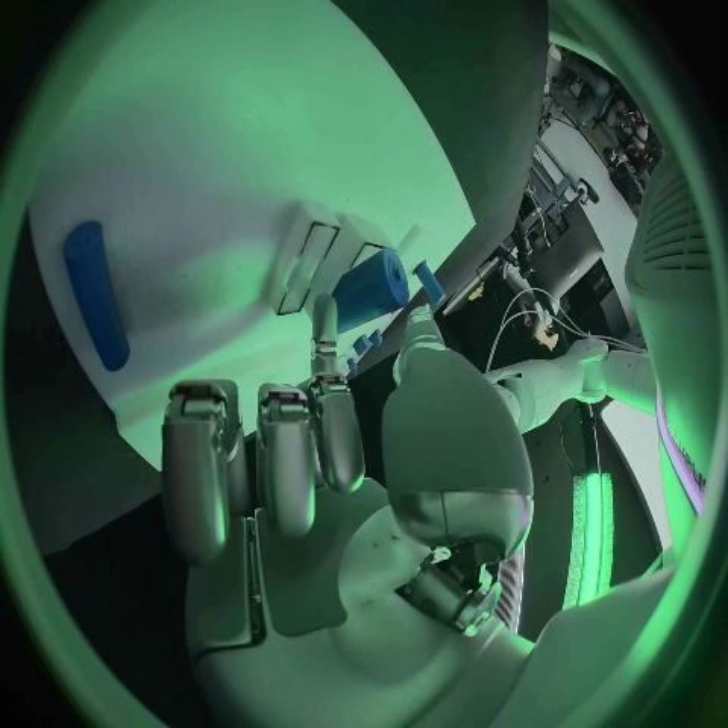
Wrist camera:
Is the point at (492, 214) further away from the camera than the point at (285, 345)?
Yep.
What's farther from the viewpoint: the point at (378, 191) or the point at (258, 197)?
point at (378, 191)
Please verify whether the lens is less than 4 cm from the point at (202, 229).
Nope.
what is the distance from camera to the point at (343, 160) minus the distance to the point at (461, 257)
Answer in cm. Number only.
-27.5
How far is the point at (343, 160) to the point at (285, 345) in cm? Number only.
13.4
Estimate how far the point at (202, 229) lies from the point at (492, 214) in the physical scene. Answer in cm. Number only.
39.1
